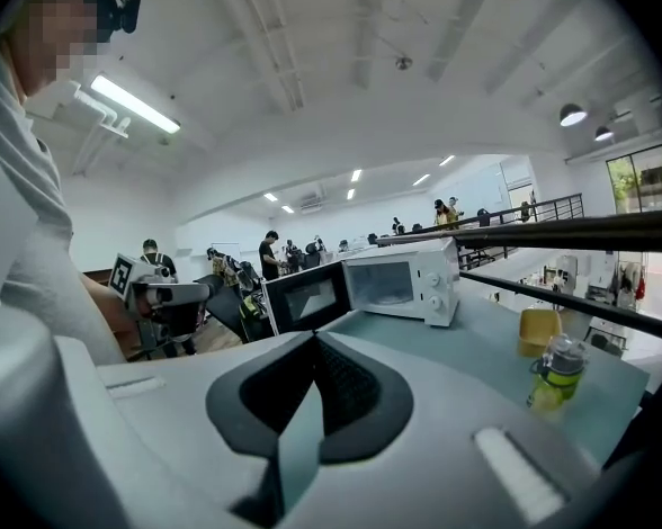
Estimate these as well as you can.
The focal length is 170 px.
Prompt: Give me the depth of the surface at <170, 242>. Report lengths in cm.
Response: 270.9 cm

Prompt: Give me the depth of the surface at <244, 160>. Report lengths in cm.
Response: 257.8 cm

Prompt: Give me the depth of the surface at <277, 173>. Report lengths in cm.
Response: 264.1 cm

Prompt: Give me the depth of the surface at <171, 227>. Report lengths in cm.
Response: 274.2 cm

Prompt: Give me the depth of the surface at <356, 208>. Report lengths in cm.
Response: 624.4 cm

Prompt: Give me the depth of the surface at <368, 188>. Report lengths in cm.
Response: 580.8 cm

